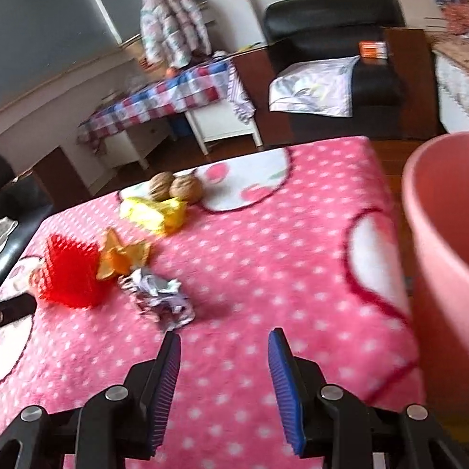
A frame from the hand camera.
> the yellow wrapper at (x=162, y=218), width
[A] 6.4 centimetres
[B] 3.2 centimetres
B
